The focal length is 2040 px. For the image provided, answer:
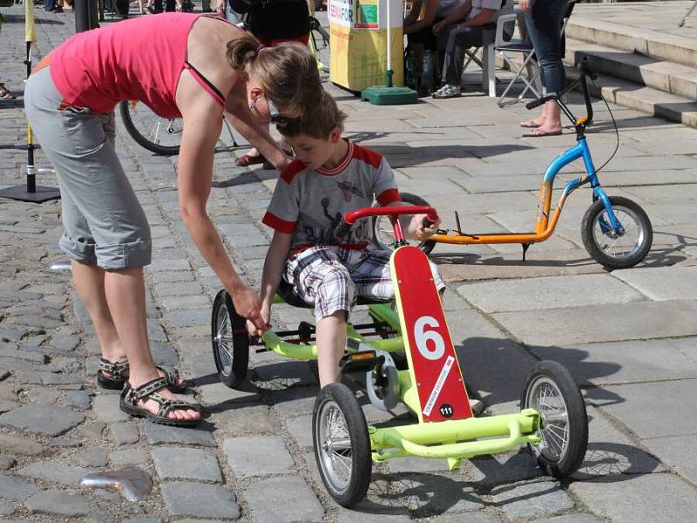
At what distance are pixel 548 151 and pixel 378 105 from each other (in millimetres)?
4760

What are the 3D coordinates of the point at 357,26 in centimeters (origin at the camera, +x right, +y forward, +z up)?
(9, 2095, 241)

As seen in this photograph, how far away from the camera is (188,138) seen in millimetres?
6355

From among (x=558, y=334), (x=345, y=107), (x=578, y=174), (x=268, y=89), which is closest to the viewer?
(x=268, y=89)

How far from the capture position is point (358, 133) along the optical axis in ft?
58.6

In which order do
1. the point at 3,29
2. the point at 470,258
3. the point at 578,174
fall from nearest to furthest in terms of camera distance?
the point at 470,258 < the point at 578,174 < the point at 3,29

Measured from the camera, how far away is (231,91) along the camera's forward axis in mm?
6997

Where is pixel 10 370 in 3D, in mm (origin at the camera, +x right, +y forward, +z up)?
(-1338, 8078, -432)

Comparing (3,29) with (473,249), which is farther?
(3,29)

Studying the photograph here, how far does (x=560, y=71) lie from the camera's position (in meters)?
16.6

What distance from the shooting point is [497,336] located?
29.2 feet

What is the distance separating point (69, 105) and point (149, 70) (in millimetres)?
448

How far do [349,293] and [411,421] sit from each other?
23.9 inches

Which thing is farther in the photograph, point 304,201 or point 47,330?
point 47,330

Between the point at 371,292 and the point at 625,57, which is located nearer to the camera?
the point at 371,292

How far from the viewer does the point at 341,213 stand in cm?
750

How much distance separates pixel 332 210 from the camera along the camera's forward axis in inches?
295

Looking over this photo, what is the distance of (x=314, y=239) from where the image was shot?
759 centimetres

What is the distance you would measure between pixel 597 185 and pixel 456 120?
27.2 feet

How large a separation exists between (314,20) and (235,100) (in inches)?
557

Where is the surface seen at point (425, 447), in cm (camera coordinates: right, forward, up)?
(23, 598, -54)

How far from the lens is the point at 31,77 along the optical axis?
284 inches

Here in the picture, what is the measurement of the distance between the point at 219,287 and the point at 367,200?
2875 millimetres
